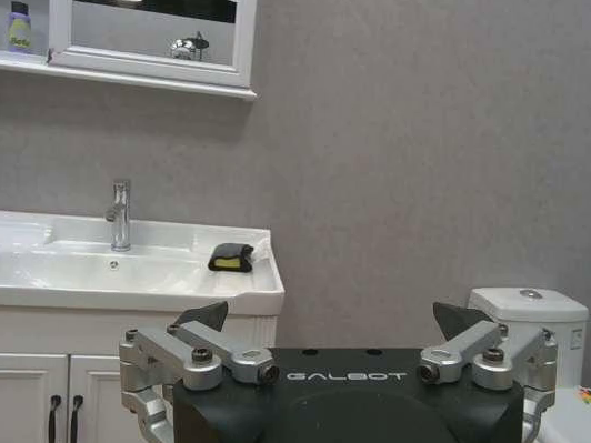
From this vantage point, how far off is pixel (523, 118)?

About 1.320 metres from the camera.

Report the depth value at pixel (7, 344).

0.791 metres, roughly.

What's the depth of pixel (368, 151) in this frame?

1.281 metres or so.

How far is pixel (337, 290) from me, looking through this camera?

About 1.351 metres.

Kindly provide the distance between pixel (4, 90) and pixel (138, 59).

approx 0.381 metres

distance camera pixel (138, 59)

Approximately 1.052 metres.

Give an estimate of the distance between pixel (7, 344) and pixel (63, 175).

Looks like 0.537 metres.

